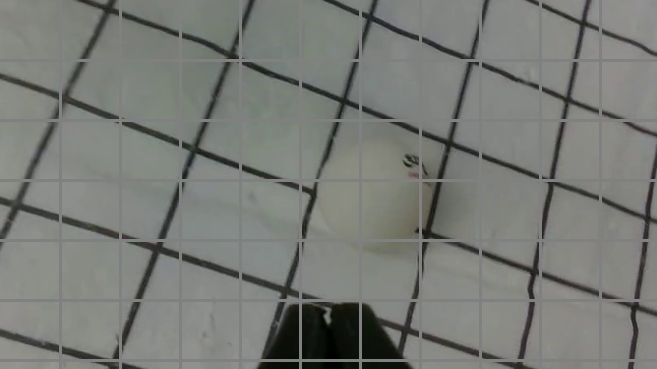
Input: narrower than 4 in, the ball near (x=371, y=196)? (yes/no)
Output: Yes
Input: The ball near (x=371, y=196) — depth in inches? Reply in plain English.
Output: I'd estimate 10 in.
